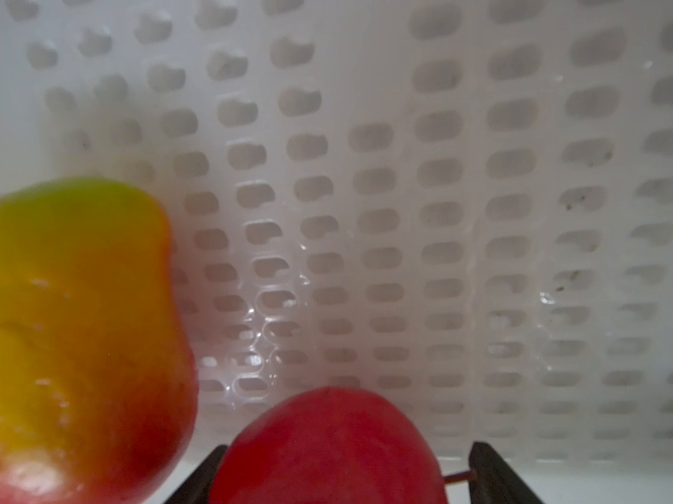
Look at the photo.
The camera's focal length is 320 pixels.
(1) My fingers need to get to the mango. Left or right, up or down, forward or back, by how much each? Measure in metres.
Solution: left by 0.057 / up by 0.048 / back by 0.012
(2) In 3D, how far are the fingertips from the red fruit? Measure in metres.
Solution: 0.033
